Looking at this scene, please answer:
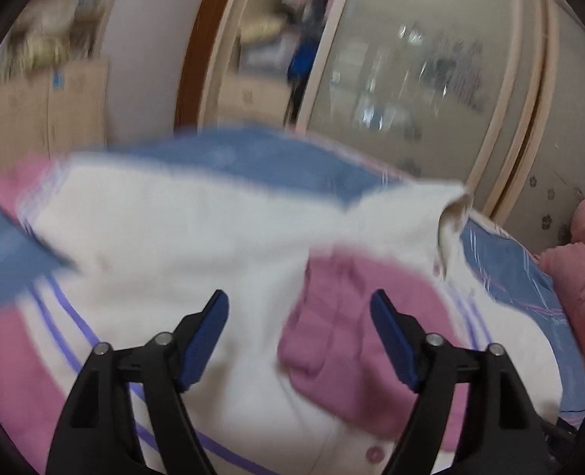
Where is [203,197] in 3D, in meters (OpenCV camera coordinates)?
(-0.099, -0.044, 0.245)

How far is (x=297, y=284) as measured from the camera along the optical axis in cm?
20.2

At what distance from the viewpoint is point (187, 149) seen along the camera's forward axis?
0.446m

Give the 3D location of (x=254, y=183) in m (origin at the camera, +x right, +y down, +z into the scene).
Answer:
(-0.060, -0.085, 0.362)

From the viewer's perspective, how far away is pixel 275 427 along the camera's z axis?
0.107m

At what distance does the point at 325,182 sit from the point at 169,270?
1.142 feet

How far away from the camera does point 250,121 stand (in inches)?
43.94

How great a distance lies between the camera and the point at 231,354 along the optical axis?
0.139 m

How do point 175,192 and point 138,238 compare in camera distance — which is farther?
point 175,192

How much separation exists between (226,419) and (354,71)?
41.83 inches

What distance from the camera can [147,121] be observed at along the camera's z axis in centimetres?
161.8

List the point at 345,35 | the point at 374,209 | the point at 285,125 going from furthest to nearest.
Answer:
1. the point at 285,125
2. the point at 345,35
3. the point at 374,209

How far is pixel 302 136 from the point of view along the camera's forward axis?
0.814 m

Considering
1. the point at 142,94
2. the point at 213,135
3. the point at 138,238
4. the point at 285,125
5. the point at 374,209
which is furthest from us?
the point at 142,94

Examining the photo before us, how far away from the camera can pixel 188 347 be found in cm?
7.0

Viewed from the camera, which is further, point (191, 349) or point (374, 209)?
point (374, 209)

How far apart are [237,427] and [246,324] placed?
77 millimetres

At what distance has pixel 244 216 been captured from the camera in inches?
9.49

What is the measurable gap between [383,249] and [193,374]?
0.248 metres

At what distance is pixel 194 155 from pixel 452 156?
3.024 feet

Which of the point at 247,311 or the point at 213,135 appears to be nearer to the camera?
the point at 247,311

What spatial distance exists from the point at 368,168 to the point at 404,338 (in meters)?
0.715

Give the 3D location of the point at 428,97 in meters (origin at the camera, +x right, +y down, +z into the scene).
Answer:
(0.533, -0.549, 0.688)
